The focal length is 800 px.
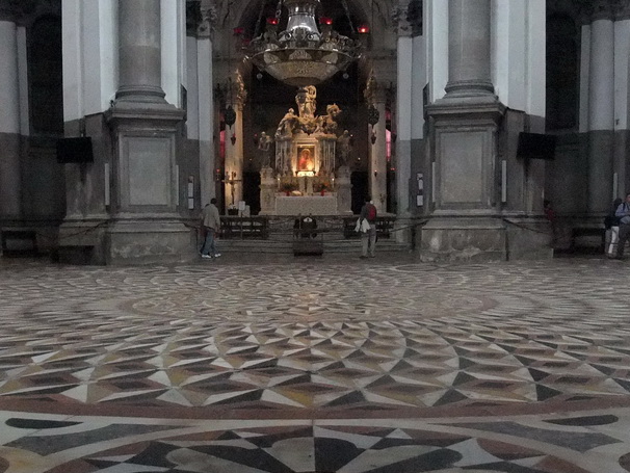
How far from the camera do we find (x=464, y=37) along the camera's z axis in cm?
1622

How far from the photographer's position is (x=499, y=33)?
17581 millimetres

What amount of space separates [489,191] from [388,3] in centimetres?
2117

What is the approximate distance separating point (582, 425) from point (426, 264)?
478 inches

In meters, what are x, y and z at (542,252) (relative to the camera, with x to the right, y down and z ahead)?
(4.81, 0.34, 17.03)

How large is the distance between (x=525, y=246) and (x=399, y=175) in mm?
7373

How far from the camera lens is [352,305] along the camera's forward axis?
7.99m

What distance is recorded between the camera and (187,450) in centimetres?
292

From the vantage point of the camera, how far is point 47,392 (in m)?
3.97

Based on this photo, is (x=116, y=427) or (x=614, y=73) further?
(x=614, y=73)

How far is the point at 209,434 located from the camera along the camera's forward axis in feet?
10.4

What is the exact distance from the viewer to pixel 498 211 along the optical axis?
16.5 m

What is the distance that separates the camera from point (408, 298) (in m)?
8.61

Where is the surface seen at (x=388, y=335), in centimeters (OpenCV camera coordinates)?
(54, 73, 590)

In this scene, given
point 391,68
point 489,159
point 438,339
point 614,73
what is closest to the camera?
point 438,339

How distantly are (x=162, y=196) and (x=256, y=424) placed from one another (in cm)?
1355

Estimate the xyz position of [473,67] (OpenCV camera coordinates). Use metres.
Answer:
(3.16, -3.37, 16.31)

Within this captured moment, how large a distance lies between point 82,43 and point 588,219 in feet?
46.0

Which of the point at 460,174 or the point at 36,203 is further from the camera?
the point at 36,203

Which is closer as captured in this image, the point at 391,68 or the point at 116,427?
the point at 116,427

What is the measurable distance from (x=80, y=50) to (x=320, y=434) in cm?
1642

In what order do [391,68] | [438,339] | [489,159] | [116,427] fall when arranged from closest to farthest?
[116,427] < [438,339] < [489,159] < [391,68]

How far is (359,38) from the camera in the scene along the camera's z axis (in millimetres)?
36811
